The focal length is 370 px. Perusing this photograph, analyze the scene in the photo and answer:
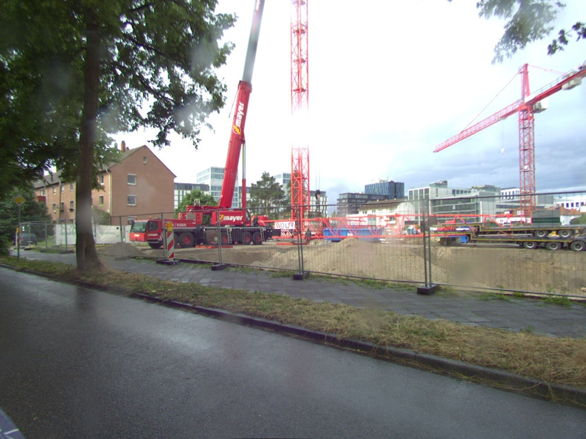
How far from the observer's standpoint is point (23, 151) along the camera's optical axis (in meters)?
19.1

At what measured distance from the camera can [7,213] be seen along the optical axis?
42294 mm

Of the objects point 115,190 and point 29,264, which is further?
point 115,190

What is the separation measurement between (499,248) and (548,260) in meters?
4.02

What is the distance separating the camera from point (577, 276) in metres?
24.9

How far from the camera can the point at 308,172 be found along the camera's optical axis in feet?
186

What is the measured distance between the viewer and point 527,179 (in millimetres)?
79940

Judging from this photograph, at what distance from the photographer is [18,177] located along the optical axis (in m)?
19.8

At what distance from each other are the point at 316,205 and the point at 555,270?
78.5 feet

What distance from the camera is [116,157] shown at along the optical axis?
24079 millimetres

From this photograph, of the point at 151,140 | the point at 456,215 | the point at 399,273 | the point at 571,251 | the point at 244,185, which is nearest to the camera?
the point at 151,140

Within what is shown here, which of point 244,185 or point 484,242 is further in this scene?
point 244,185

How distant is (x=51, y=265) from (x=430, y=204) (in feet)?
48.1

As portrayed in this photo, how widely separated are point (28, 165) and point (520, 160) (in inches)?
3480

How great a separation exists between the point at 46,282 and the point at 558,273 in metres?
29.4

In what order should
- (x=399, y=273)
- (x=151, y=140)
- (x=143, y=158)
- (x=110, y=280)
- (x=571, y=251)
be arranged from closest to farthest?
(x=110, y=280) → (x=151, y=140) → (x=399, y=273) → (x=571, y=251) → (x=143, y=158)

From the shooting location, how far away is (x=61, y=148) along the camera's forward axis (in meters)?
21.9

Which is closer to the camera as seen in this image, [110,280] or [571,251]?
[110,280]

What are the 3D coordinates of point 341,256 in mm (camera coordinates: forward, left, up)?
(22658, -2955, -2200)

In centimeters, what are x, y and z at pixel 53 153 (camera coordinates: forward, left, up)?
(1949, 1329, 354)

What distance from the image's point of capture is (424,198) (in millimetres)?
8014

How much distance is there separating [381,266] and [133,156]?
38474 mm

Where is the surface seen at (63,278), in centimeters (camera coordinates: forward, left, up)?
(1069, 695, -175)
